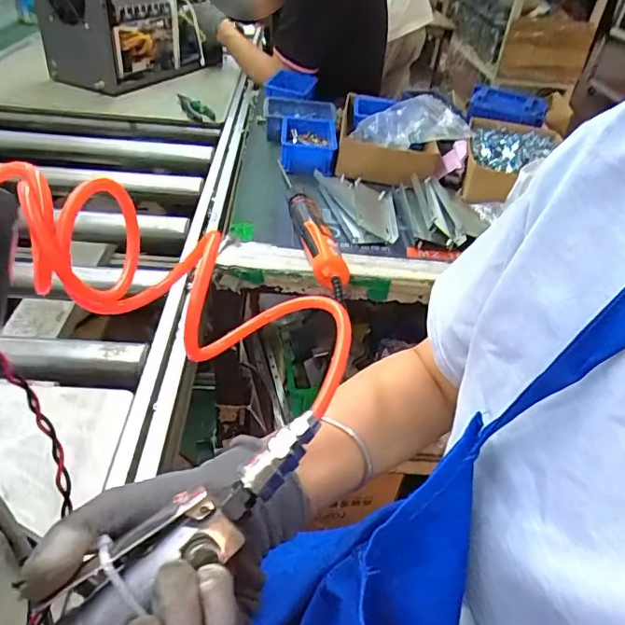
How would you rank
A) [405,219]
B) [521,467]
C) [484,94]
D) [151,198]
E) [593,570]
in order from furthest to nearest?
1. [484,94]
2. [151,198]
3. [405,219]
4. [521,467]
5. [593,570]

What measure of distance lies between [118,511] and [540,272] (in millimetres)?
234

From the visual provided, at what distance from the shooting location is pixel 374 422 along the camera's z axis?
36.6cm

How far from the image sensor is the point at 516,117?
1.083m

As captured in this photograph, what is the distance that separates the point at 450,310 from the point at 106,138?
100.4 centimetres

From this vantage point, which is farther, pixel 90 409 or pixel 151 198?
pixel 151 198

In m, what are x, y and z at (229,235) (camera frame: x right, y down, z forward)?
(-0.113, -0.105, 0.717)

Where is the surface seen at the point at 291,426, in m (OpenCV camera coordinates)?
(-0.011, 0.062, 0.286)

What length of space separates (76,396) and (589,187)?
0.482 meters

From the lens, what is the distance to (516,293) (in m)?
0.242

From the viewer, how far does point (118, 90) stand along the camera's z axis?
4.148 feet

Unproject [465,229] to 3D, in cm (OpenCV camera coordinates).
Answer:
(22.3, -12.1, 76.8)

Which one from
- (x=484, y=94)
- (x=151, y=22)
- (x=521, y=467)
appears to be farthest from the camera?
(x=151, y=22)

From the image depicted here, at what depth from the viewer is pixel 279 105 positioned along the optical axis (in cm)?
107.3

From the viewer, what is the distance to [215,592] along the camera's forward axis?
0.239 meters

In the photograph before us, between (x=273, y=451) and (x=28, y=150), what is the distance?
1130mm

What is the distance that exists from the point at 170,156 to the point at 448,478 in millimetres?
956

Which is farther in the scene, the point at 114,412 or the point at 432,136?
the point at 432,136

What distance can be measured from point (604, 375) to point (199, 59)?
1.564 metres

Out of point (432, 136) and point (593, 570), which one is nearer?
point (593, 570)

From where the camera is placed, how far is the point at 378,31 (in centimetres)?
129.1

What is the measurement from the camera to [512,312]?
0.244 m

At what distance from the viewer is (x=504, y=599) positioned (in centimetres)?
23.4
